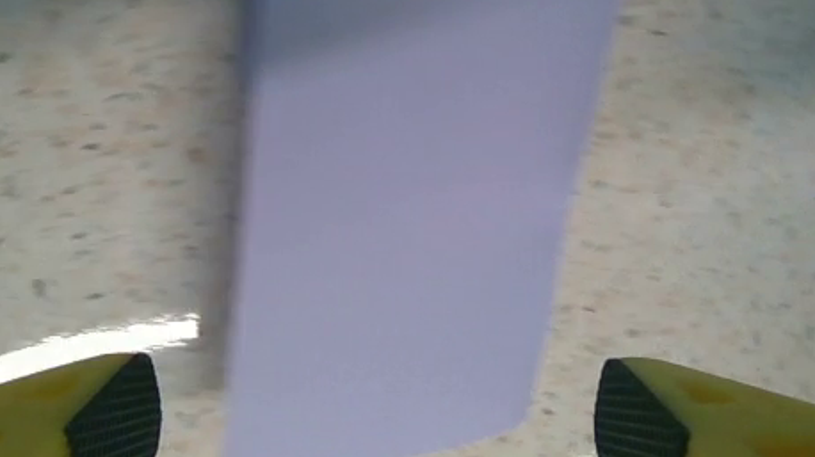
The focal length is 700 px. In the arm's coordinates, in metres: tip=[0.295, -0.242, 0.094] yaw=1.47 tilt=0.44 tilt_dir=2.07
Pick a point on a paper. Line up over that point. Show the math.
Paper: at (429, 102)
Spot straight below the gripper: (253, 203)
Error right in the picture ≈ 0.046 m
Error up in the picture ≈ 0.023 m
Picture right, in the arm's axes = (cos(yaw), sin(yaw)) = (cos(1.47), sin(1.47)) = (0.101, 0.995)
Picture up, in the arm's axes = (-sin(yaw), cos(yaw)) = (-0.995, 0.101)
Move = error right × picture right + error up × picture up = 0.046 × (0.101, 0.995) + 0.023 × (-0.995, 0.101) = (-0.018, 0.048) m
Goal = tip + move = (0.295, -0.242) + (-0.018, 0.048) = (0.277, -0.194) m
Length of the move = √((-0.018)² + 0.048²) = 0.051 m
Already lined up (within 0.02 m)? 0.051 ≥ 0.02, so no
